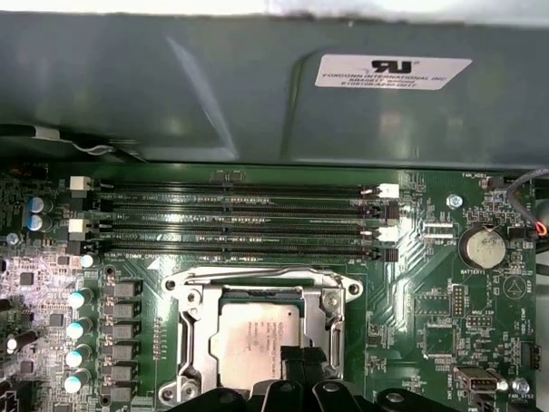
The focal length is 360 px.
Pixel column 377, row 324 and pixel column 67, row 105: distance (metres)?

0.167 metres

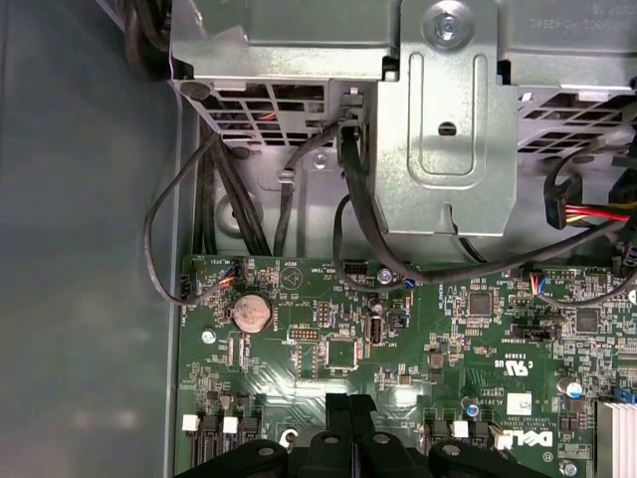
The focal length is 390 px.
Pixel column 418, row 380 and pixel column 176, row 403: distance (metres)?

0.132 metres

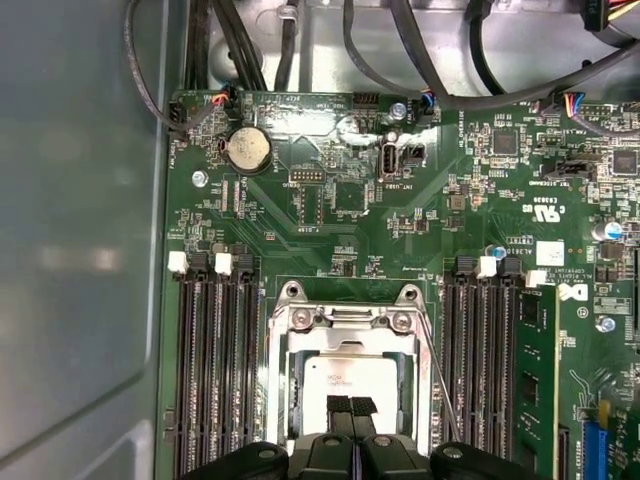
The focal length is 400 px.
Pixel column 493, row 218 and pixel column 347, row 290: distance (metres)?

0.078 metres

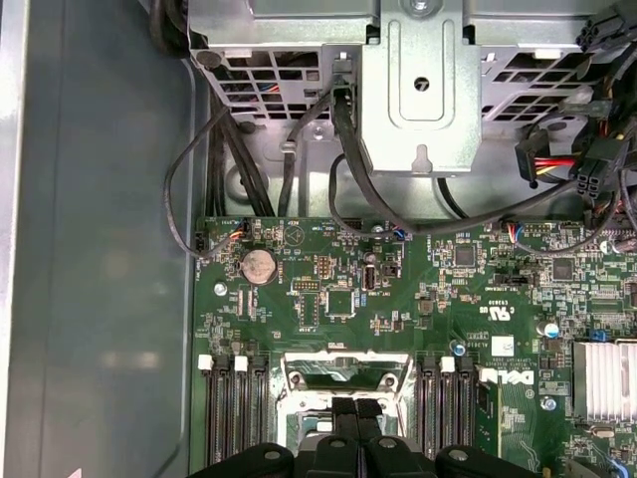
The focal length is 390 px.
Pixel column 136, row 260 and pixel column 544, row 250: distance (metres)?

0.224 metres

